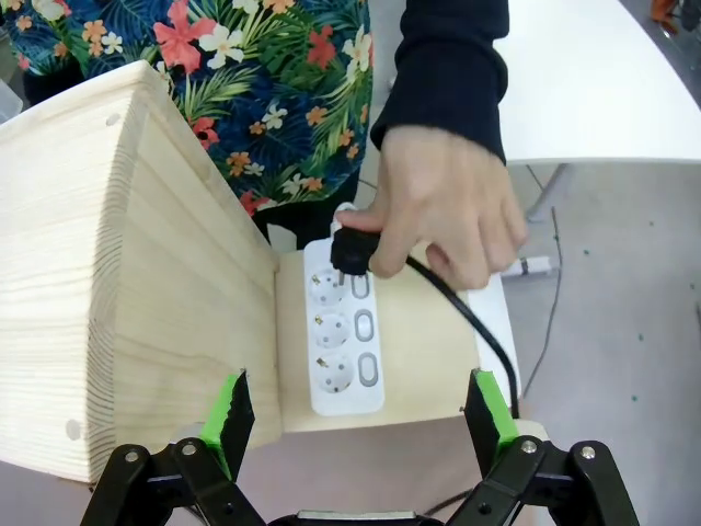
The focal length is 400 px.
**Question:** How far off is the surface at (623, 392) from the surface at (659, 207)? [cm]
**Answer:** They're about 88.2 cm apart.

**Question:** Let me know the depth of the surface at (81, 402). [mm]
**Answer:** I'd estimate 117 mm.

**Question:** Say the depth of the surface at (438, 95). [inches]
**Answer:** I'd estimate 9.9 in.

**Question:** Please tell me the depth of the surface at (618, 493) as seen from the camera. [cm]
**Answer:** I'd say 6.6 cm.

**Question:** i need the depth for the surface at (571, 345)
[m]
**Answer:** 1.269 m or so.

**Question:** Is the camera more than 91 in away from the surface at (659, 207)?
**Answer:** No.

